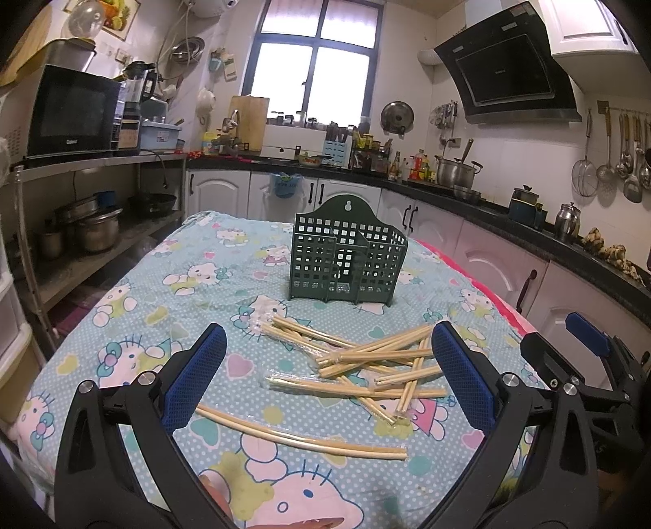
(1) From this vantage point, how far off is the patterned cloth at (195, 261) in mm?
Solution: ~449 mm
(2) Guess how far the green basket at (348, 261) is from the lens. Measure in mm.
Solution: ~386 mm
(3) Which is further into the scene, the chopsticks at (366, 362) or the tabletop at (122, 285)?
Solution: The tabletop
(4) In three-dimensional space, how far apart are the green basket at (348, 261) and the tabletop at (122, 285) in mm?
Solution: ~382 mm
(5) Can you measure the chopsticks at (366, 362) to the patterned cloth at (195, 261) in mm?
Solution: ~371 mm
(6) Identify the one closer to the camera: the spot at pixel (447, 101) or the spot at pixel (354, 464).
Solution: The spot at pixel (354, 464)
